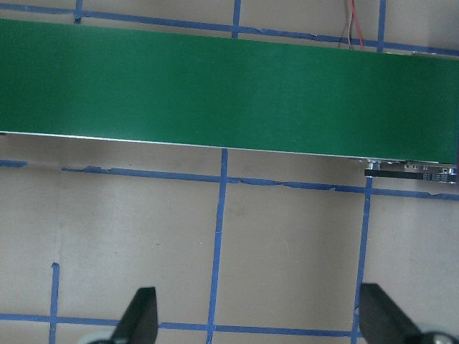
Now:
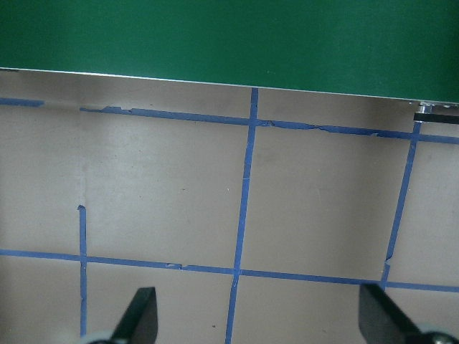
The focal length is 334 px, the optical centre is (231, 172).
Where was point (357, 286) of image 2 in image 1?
[329, 338]
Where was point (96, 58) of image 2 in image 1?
[81, 123]
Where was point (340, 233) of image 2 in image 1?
[309, 283]
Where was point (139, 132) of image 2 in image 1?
[117, 190]
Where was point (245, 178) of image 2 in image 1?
[217, 231]
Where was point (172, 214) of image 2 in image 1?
[146, 270]
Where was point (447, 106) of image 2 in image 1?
[390, 163]
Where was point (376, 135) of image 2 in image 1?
[334, 189]
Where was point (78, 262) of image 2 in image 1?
[48, 324]
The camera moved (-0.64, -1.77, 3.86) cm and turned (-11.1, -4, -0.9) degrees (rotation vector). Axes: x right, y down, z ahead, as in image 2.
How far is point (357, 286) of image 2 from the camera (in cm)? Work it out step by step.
Match in image 1: (329, 338)
Lens distortion: small
Without the rotation = (329, 338) rotated by (11.1, 4, 0.9) degrees = (345, 268)
Parallax in y = 268 - 286 = -18 px
Pixels from centre = 268 - 172 = 96 px
Depth = (focal length · move down - pixels from centre · move ahead) / parallax = (334 · (-1.77) - 96 · 3.86) / (-18) = (-591.18 - 370.56) / (-18) = -961.74 / (-18) = 53.4 cm
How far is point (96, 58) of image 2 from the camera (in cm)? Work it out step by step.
Match in image 1: (81, 123)
Lens distortion: small
Without the rotation = (81, 123) rotated by (11.1, 4, 0.9) degrees = (103, 54)
Parallax in x = 103 - 96 = 7 px, too small to triangulate
Estimated depth ≈ 39.7 cm
